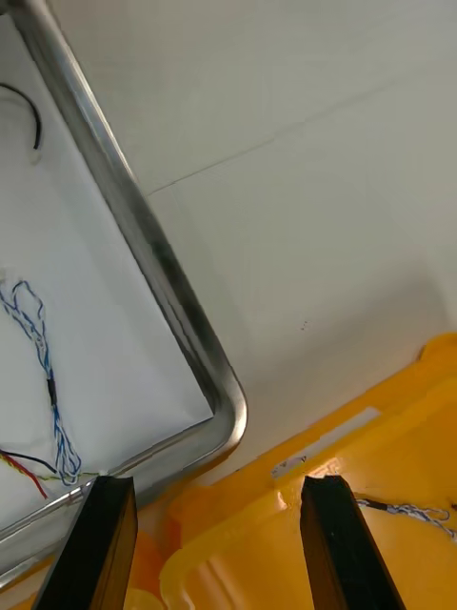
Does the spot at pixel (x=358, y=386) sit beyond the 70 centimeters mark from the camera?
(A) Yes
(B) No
B
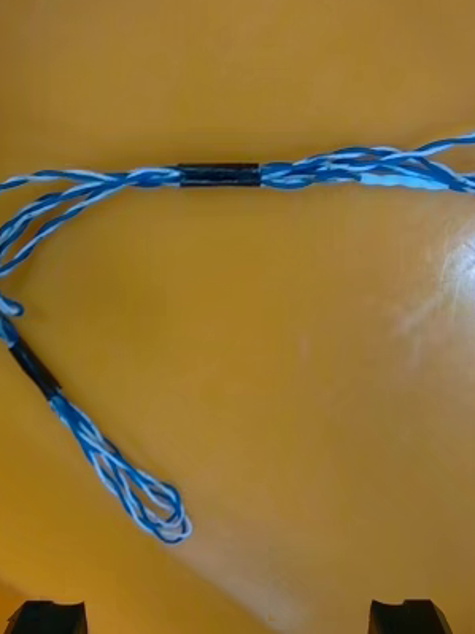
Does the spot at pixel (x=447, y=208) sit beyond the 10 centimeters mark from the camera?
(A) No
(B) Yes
B
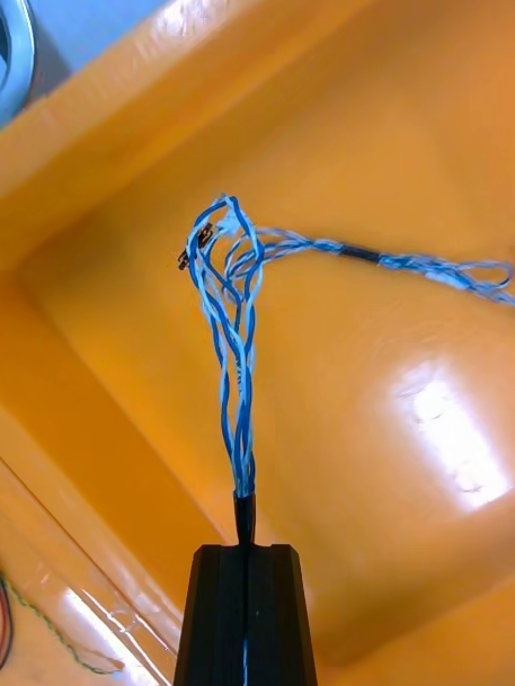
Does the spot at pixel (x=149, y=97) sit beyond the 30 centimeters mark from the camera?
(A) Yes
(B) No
B
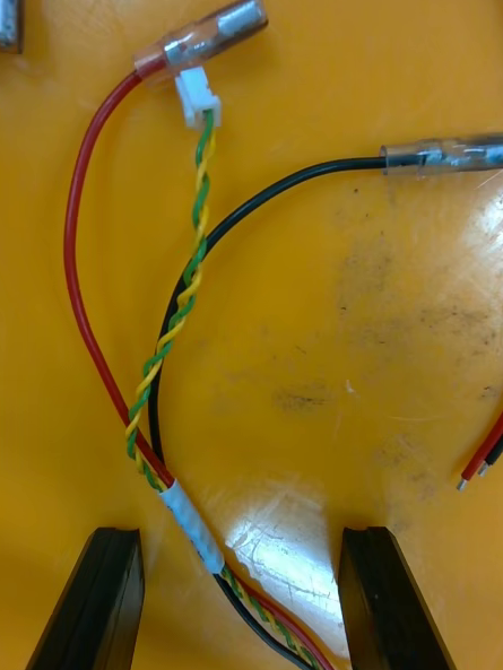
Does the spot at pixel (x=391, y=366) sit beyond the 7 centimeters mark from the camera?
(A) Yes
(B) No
A
